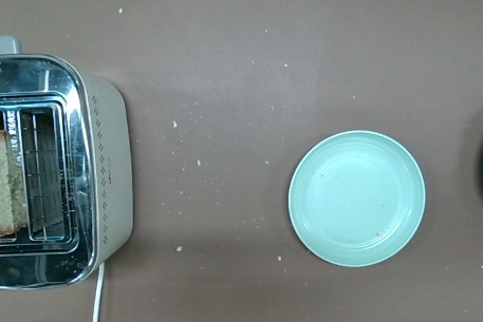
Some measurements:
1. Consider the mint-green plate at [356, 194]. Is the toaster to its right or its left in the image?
left
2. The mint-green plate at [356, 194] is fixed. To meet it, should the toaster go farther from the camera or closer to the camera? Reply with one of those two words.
farther
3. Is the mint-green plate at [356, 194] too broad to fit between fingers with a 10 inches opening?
nope
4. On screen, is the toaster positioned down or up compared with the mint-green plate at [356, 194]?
up
